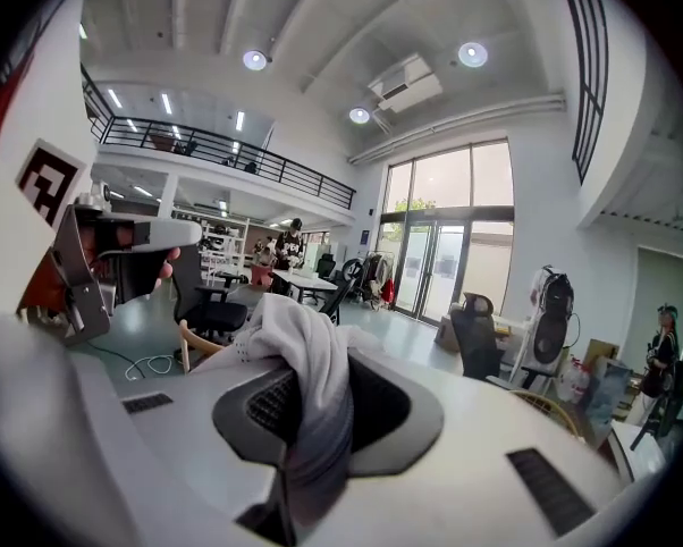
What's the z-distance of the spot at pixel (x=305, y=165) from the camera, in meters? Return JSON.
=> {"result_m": 4.9}
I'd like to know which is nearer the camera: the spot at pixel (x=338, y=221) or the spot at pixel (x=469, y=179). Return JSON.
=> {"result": "spot at pixel (x=469, y=179)"}
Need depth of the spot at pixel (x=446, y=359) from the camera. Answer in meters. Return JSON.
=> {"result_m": 2.3}
